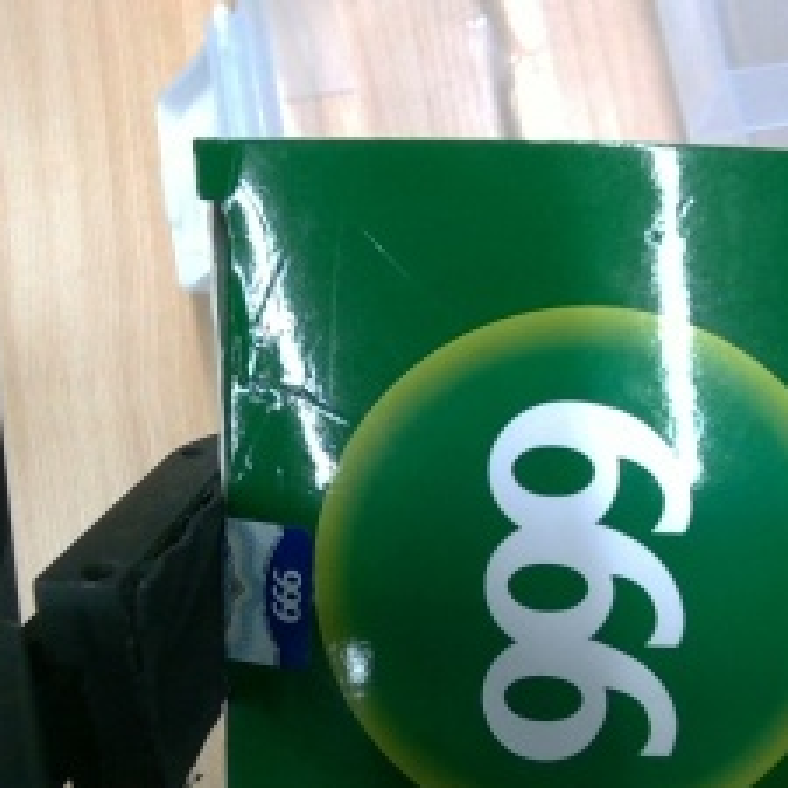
(1) how long is the label at (x=271, y=551)
No need to be exact.
Solution: 15 mm
(2) i need the depth for the label at (x=271, y=551)
No need to be exact.
Solution: 79 mm
(3) I'd like to know the distance between the green packet at (x=590, y=355) and the label at (x=271, y=551). No need to be exact.
Solution: 38 mm
(4) What's the distance from my viewpoint to the green packet? No need to be exact.
Solution: 75 mm
